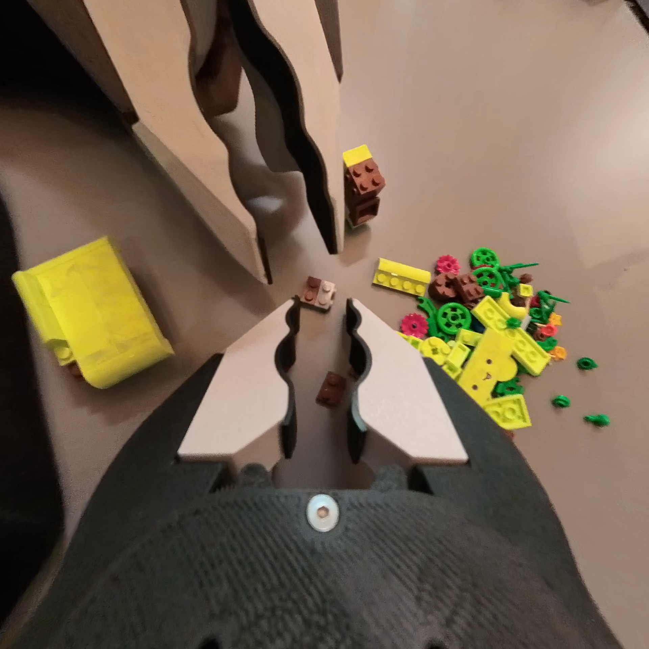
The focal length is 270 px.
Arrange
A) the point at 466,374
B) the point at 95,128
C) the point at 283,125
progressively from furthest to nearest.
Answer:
the point at 95,128 > the point at 466,374 > the point at 283,125

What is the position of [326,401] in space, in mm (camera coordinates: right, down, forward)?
(1, 40, 142)

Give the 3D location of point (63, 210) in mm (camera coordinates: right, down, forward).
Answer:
(-146, -64, 153)

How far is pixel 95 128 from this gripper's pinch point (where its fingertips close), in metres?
0.18

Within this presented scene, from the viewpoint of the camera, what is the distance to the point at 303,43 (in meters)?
0.10

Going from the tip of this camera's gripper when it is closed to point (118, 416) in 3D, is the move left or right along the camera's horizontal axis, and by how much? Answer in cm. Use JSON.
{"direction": "left", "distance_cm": 10.0}

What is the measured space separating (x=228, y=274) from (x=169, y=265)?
0.03 m

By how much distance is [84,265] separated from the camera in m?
0.12

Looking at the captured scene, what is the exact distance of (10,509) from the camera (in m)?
0.10

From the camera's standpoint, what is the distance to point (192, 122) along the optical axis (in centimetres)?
8.6

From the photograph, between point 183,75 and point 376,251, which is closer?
point 183,75

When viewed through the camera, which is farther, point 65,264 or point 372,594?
point 65,264

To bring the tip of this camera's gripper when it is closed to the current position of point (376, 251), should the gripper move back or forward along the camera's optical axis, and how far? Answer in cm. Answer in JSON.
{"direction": "forward", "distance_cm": 1.9}

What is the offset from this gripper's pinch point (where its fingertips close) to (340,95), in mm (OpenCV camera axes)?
(12, -153, 46)

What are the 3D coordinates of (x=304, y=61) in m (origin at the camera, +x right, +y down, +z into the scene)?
(-0.007, -0.094, 0.097)

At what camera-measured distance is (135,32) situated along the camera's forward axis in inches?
2.98

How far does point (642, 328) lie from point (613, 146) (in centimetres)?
15.3

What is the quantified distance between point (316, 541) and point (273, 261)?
0.14 meters

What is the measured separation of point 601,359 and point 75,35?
279 mm

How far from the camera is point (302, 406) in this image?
0.14 metres

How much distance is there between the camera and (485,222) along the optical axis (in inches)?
7.39

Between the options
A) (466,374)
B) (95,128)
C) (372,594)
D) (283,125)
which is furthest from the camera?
(95,128)

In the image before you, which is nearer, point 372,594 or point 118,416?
point 372,594

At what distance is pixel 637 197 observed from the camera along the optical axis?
21.0 cm

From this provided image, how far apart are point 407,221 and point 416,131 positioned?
76 millimetres

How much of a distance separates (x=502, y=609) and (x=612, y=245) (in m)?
0.26

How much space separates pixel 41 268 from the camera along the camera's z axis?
119 mm
